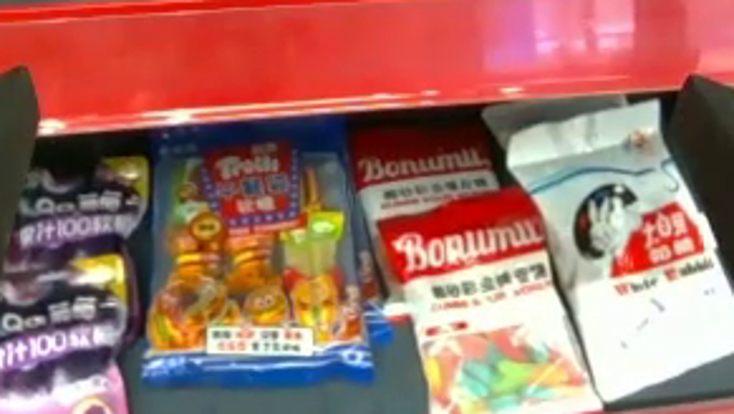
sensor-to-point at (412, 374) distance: 61.4 cm
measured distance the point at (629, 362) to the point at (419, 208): 18.9 cm
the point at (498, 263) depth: 63.0 cm
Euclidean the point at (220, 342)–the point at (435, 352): 15.4 cm
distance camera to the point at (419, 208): 66.5 cm
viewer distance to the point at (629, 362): 63.3 cm
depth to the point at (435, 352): 61.2 cm
